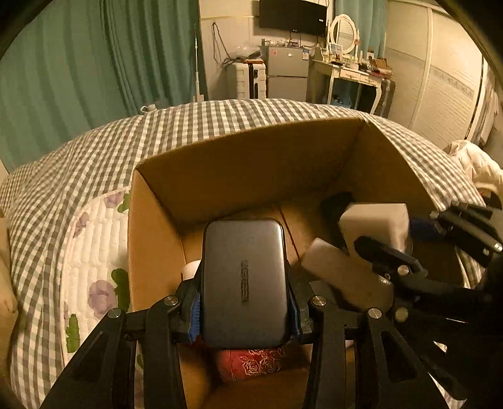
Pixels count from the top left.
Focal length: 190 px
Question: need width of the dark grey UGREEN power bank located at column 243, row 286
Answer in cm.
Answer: 3.9

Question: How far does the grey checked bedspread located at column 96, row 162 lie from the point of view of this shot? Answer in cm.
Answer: 28.2

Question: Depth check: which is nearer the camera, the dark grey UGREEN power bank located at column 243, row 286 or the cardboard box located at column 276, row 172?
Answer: dark grey UGREEN power bank

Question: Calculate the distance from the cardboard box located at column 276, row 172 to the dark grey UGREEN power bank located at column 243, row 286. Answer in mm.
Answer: 129

